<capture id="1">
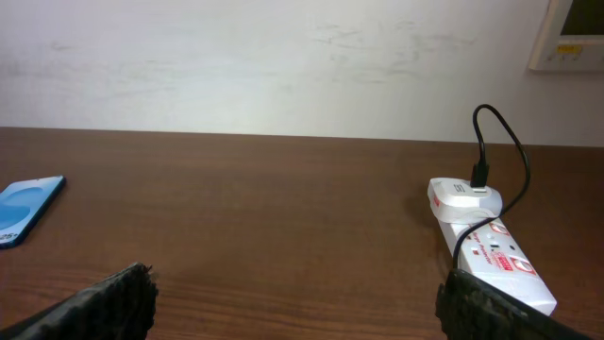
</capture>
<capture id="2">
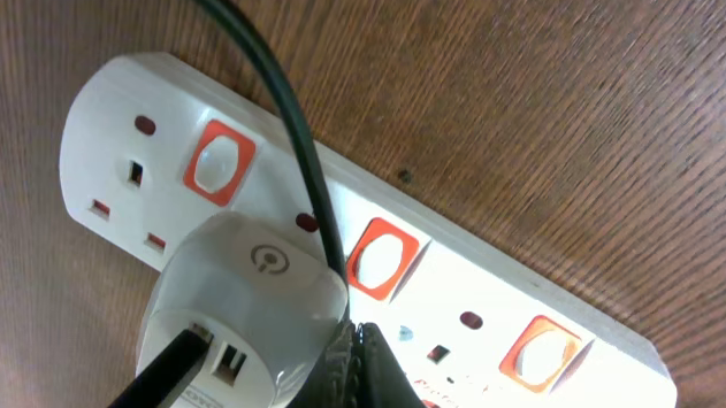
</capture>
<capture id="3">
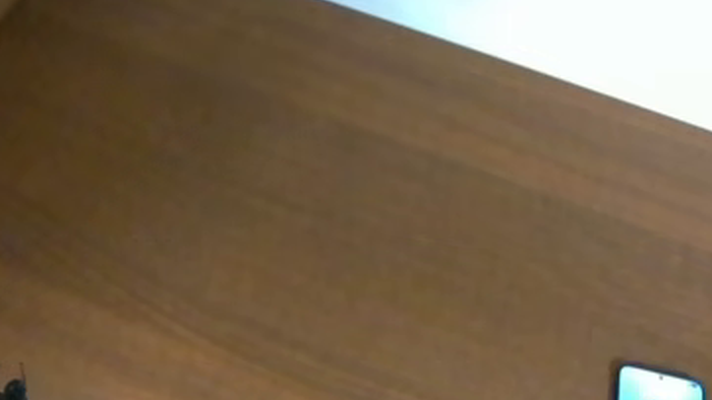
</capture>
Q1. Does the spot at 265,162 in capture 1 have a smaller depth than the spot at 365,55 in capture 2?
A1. no

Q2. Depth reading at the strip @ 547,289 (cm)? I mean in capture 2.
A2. roughly 11.7 cm

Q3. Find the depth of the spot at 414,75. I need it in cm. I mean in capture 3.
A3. roughly 71.6 cm

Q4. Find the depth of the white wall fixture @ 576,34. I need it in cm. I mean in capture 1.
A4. roughly 47.5 cm

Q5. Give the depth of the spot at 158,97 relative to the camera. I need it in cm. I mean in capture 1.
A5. roughly 62.5 cm

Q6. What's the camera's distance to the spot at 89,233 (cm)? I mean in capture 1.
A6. roughly 37.4 cm

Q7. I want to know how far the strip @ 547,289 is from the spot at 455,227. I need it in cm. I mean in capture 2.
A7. roughly 3.5 cm

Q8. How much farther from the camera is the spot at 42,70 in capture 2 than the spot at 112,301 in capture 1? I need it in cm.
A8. 7.0 cm

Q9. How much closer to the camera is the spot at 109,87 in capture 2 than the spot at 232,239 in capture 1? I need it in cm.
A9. 25.1 cm

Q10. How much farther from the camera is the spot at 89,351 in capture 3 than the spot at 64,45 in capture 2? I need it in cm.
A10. 41.2 cm

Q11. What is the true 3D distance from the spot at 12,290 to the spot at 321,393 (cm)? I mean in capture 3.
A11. roughly 29.6 cm

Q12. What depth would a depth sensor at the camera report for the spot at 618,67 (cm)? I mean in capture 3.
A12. roughly 67.9 cm

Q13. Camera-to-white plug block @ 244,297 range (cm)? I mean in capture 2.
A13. roughly 8.5 cm

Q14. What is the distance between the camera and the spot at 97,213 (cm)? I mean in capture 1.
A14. roughly 40.9 cm

